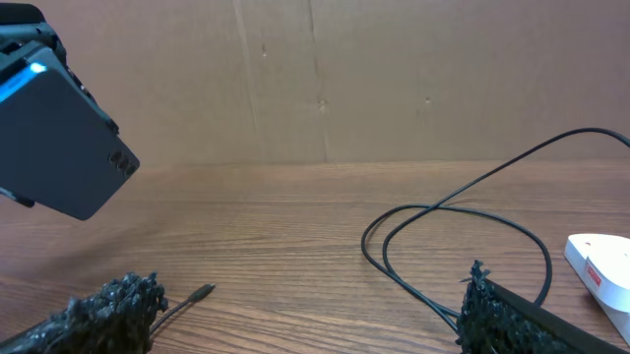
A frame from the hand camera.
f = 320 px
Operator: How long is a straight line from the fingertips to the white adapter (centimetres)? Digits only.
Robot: 35.5
